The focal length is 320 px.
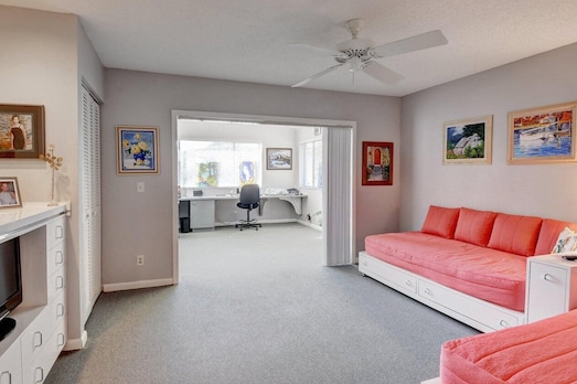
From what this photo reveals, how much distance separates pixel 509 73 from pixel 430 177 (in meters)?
1.50

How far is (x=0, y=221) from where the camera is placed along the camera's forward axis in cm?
145

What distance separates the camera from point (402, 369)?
2255 millimetres

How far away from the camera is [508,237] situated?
334 centimetres

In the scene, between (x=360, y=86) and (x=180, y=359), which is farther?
(x=360, y=86)

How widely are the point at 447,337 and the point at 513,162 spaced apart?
1972 mm

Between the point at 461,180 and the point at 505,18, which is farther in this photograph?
the point at 461,180

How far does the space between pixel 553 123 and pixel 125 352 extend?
415 cm

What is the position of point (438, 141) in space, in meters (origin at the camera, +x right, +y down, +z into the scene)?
(1.96, -0.67, 4.33)

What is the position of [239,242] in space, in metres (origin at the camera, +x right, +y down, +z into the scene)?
(-0.91, 0.92, 6.01)

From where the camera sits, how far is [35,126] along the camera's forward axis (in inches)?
85.3

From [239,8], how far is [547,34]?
2511mm

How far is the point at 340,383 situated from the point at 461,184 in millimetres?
2961

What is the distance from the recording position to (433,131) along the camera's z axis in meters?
4.39

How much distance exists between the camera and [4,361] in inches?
56.1

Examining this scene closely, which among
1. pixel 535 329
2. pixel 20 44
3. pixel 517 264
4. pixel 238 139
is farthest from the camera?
pixel 238 139

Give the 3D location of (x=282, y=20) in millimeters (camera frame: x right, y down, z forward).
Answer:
(-45, -1290, 2392)

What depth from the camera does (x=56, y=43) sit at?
219cm

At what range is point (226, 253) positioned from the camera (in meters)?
5.22

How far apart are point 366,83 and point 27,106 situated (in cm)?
351

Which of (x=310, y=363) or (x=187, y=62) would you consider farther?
(x=187, y=62)

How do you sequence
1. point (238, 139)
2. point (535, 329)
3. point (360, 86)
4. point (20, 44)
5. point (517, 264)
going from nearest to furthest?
point (535, 329) → point (20, 44) → point (517, 264) → point (360, 86) → point (238, 139)

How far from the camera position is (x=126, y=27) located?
2.46 m
